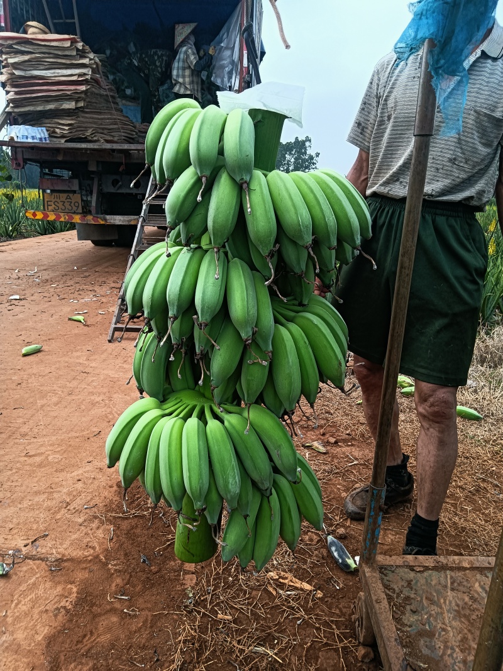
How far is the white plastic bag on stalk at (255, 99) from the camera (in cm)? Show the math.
Opposite edges: (217, 91), (302, 108)
Real size ≈ 23.2 cm
Apparent size = √((302 - 217)² + (108 - 91)²) = 87 px
Focal length ≈ 460 px
Distance = focal length × real size / apparent size = 460 × 23.2 / 87 = 122.7 cm
